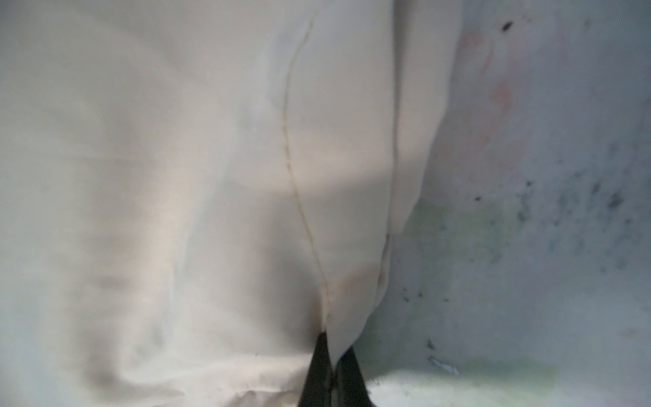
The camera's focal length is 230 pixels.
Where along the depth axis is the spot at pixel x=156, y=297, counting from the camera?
about 83 millimetres
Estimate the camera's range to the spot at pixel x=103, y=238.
about 76 millimetres
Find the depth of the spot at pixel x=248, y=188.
about 69 millimetres
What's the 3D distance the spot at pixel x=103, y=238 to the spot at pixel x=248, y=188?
about 53 millimetres
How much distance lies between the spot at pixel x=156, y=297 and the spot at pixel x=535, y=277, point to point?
about 132 millimetres
